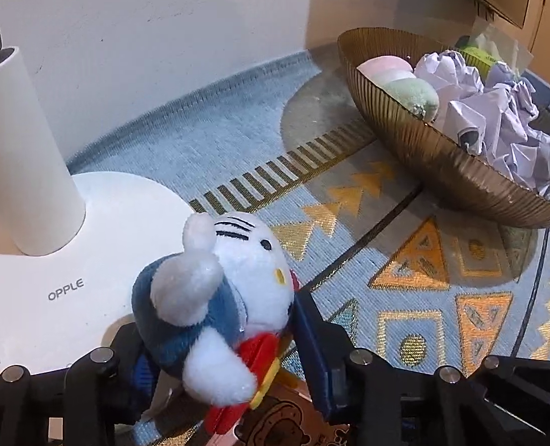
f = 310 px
> the depth at point [353, 22]?
298 millimetres
> dist point [180, 426] to point [190, 320]?
78 millimetres
> What is the direct line distance between point [471, 195] and point [378, 405]?
168 millimetres
